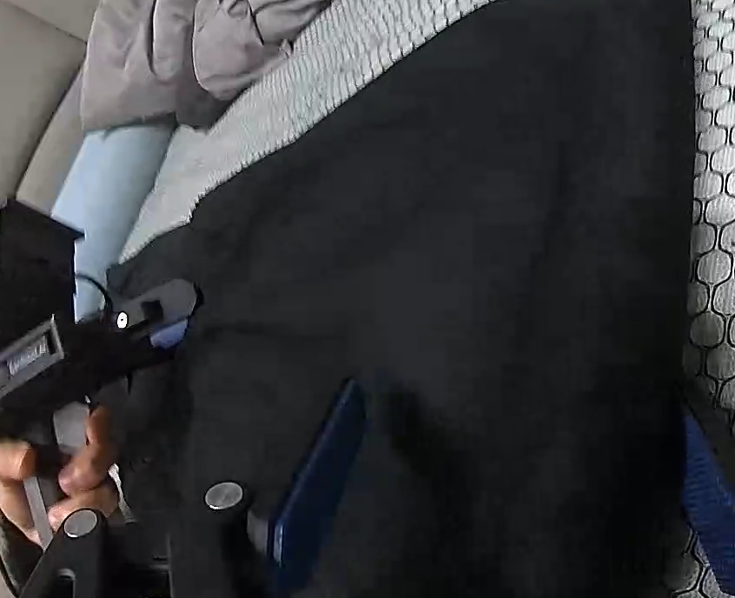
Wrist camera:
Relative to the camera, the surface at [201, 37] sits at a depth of 57.7 centimetres.
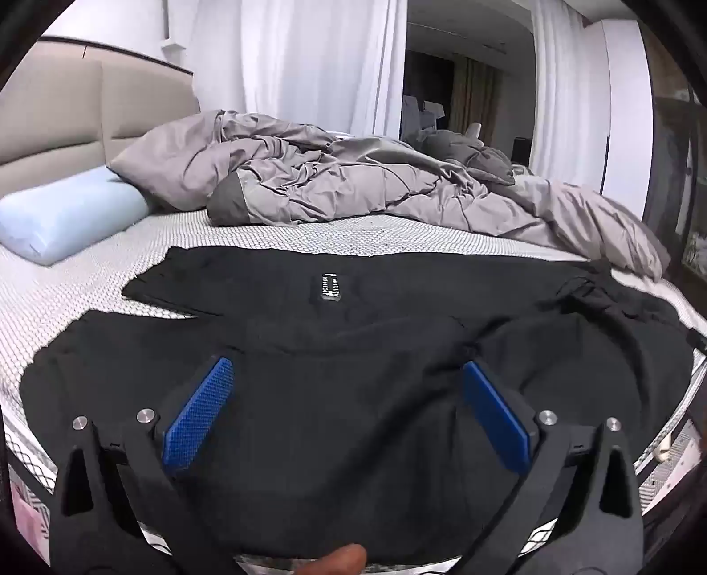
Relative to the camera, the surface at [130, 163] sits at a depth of 44.8 centimetres.
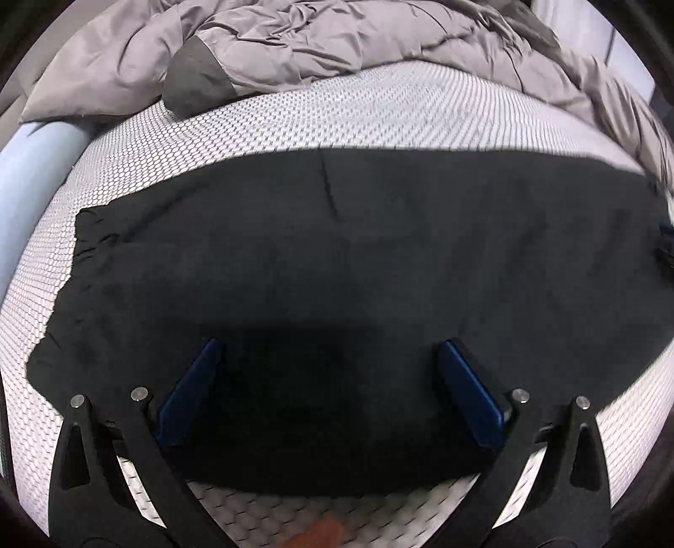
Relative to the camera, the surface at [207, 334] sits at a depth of 11.5 centimetres.
